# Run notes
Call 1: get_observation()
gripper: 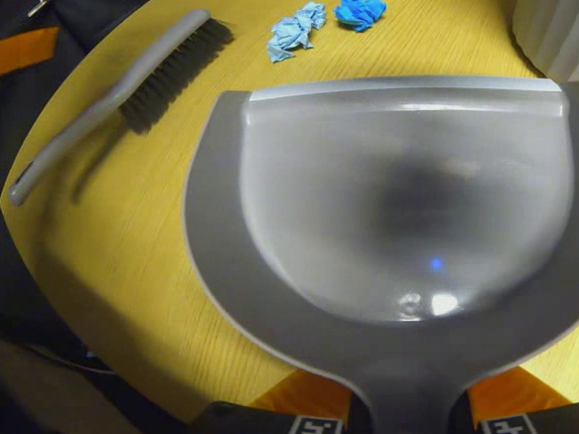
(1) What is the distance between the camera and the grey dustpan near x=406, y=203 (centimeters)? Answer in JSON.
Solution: {"answer_cm": 15.1}
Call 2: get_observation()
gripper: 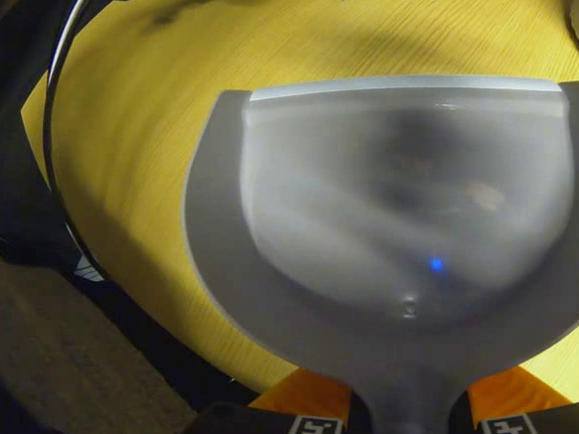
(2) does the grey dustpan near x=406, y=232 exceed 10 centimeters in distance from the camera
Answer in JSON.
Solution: {"answer": true}
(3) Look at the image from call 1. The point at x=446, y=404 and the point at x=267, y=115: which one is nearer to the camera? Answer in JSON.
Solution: {"answer": "point at x=446, y=404"}
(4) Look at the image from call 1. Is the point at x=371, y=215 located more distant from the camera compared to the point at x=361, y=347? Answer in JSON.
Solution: {"answer": true}
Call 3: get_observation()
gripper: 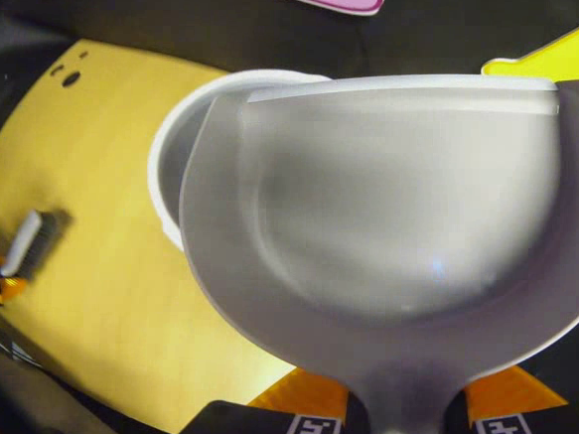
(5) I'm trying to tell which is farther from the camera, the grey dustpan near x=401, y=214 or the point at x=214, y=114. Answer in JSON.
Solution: {"answer": "point at x=214, y=114"}
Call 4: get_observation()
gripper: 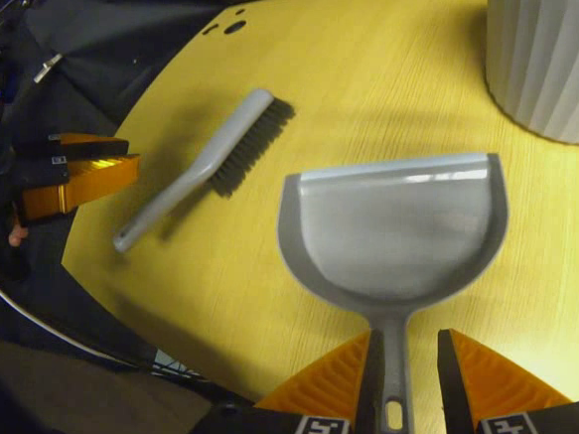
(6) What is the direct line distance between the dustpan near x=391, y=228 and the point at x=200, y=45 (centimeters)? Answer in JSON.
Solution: {"answer_cm": 61.8}
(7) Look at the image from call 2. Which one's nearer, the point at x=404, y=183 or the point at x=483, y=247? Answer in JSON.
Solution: {"answer": "point at x=483, y=247"}
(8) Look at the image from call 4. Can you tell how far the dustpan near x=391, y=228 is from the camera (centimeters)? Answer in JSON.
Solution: {"answer_cm": 25.4}
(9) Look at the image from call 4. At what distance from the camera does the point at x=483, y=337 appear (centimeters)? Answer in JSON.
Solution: {"answer_cm": 19.5}
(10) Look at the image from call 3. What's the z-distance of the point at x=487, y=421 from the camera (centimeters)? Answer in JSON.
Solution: {"answer_cm": 5.8}
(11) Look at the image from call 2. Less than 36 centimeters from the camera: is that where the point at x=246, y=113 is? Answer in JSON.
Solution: {"answer": true}
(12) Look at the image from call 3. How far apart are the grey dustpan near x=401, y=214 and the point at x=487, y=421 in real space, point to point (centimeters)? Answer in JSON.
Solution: {"answer_cm": 11.8}
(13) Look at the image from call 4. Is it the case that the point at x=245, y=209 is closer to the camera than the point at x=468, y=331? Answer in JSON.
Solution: {"answer": false}
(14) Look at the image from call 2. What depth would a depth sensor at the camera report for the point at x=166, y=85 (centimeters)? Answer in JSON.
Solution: {"answer_cm": 26.8}
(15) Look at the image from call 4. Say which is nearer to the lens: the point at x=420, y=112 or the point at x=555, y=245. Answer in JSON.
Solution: {"answer": "point at x=555, y=245"}
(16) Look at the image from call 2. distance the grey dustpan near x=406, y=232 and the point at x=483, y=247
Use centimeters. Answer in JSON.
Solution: {"answer_cm": 4.0}
